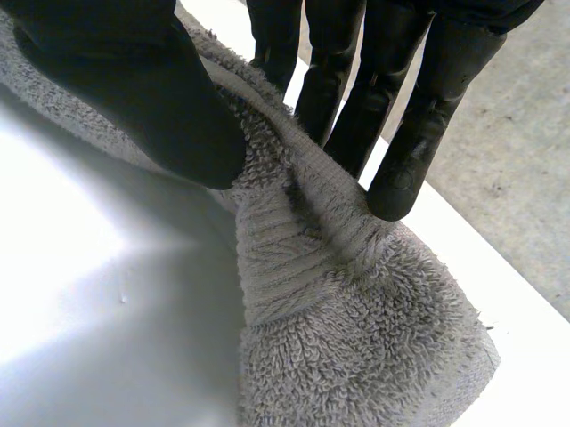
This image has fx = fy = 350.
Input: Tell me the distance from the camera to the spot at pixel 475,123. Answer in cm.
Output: 61.0 cm.
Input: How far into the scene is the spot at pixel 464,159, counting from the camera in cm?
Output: 62.8 cm.
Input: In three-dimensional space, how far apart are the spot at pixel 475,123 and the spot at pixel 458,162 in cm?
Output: 7.2 cm.
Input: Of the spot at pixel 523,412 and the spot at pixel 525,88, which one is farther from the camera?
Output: The spot at pixel 525,88.
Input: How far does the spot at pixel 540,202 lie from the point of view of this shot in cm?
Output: 56.8 cm.
